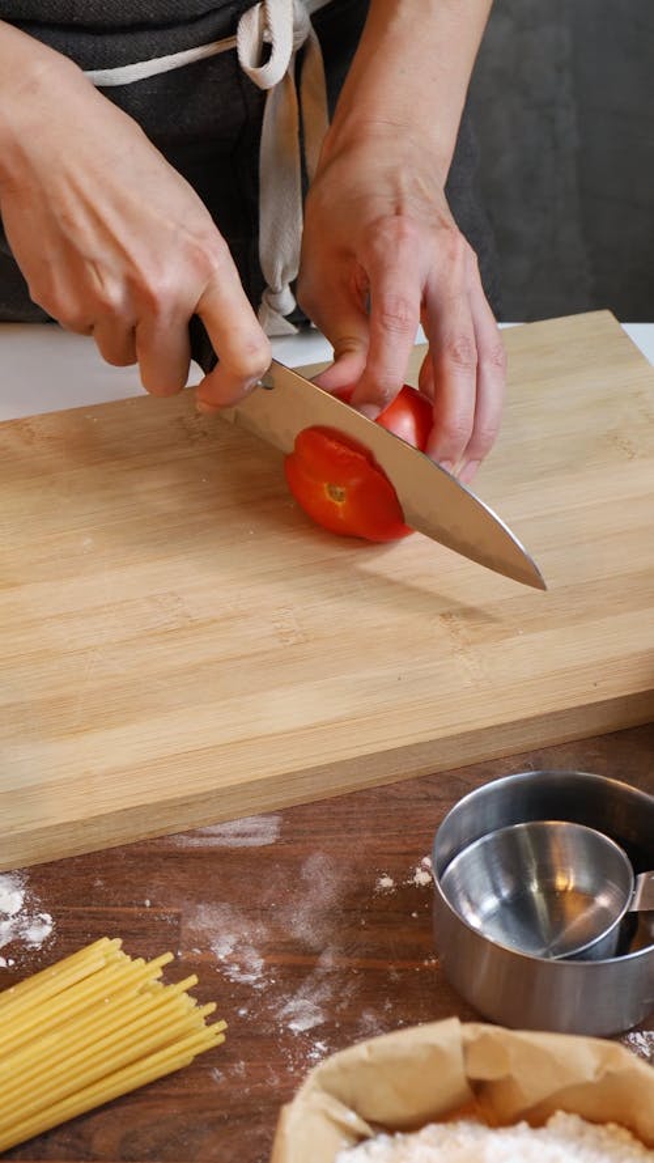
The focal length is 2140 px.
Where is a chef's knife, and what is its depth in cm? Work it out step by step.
Location: (400, 467)
Endpoints: (259, 386), (544, 582)
Size in pixels = sqrt((544 - 259)^2 + (582 - 386)^2) = 346 px
Physical size ≈ 17.5 cm
Depth = focal length * physical size / size in pixels = 2140 * 17.5 / 346 = 108.2 cm
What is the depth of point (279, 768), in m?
1.004
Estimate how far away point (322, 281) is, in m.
1.167
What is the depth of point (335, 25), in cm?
129.3
